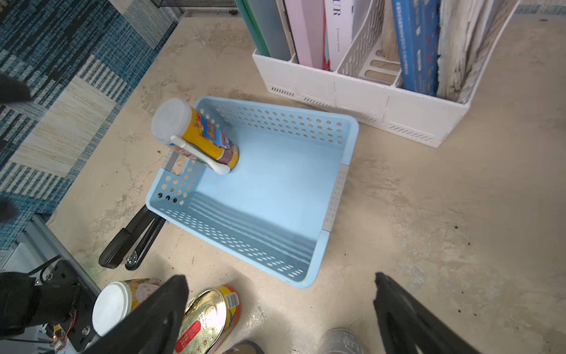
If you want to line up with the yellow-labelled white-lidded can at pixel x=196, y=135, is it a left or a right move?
left
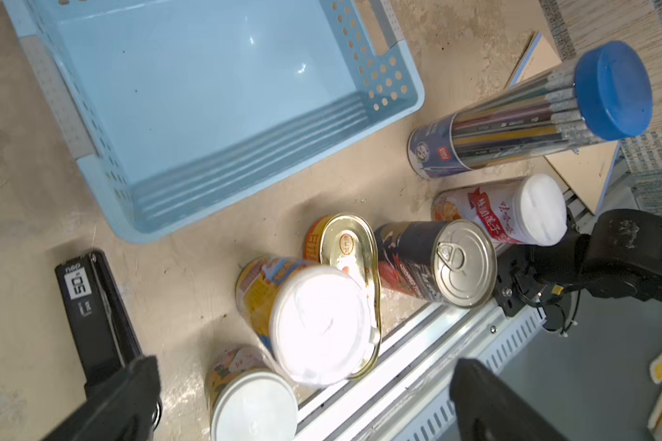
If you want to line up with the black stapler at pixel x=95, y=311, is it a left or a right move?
left
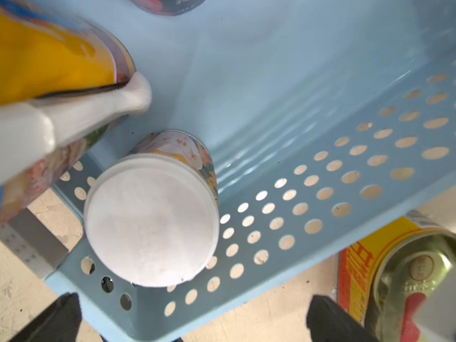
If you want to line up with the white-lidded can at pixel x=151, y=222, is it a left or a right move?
left
